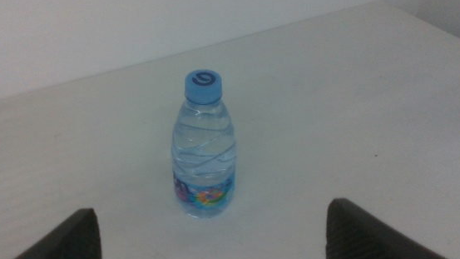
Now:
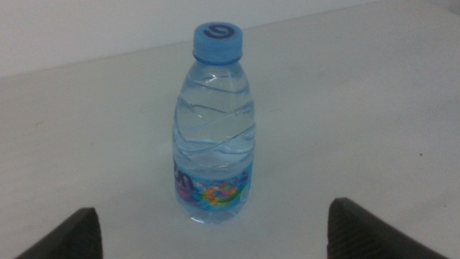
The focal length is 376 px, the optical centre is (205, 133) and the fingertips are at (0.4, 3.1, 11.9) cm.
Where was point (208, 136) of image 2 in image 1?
[198, 155]
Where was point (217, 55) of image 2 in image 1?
[203, 97]
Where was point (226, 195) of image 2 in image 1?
[215, 197]
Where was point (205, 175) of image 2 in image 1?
[198, 183]
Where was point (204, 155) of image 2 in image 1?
[196, 168]
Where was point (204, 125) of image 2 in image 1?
[195, 147]
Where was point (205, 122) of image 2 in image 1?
[195, 144]
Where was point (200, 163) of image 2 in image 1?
[194, 174]
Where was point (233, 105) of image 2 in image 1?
[217, 132]
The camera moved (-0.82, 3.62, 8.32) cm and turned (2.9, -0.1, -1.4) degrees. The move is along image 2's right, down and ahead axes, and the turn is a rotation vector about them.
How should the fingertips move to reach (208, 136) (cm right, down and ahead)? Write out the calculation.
In image 1: (198, 155)
Lens distortion: small
Corrected for the turn = (198, 155) rotated by (-2.9, 0.1, 1.4) degrees = (198, 174)
Parallax in y = 174 − 136 = 38 px
Pixels from centre = 174 − 133 = 41 px
Depth = (focal length × move down − pixels from centre × move ahead) / parallax = (376 × 3.62 − 41 × 8.32) / 38 = (1361.12 − 341.12) / 38 = 1020 / 38 = 26.8 cm
Right of the camera = (x − centre x) × depth / focal length = (208 − 205) × 26.8 / 376 = 0.2 cm
Down from the camera = (y − centre y) × depth / focal length = (136 − 133) × 26.8 / 376 = 0.2 cm
Offset = (right, down, depth) − fingertips = (0.2, 0.2, 26.8) − (0.4, 3.1, 11.9) = (-0.2, -2.9, 14.9) cm
Is that point where the fingertips would close? no
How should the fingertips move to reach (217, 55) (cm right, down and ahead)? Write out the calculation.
In image 1: (203, 97)
Lens distortion: small
Corrected for the turn = (203, 97) rotated by (-2.9, 0.1, 1.4) degrees = (204, 116)
Parallax in y = 116 − 55 = 61 px
Pixels from centre = 116 − 133 = -17 px
Depth = (focal length × move down − pixels from centre × move ahead) / parallax = (376 × 3.62 − (-17) × 8.32) / 61 = (1361.12 − (-141.44)) / 61 = 1502.56 / 61 = 24.6 cm
Right of the camera = (x − centre x) × depth / focal length = (217 − 205) × 24.6 / 376 = 0.8 cm
Down from the camera = (y − centre y) × depth / focal length = (55 − 133) × 24.6 / 376 = -5.1 cm
Offset = (right, down, depth) − fingertips = (0.8, -5.1, 24.6) − (0.4, 3.1, 11.9) = (0.4, -8.2, 12.7) cm
Is that point where the fingertips would close? no
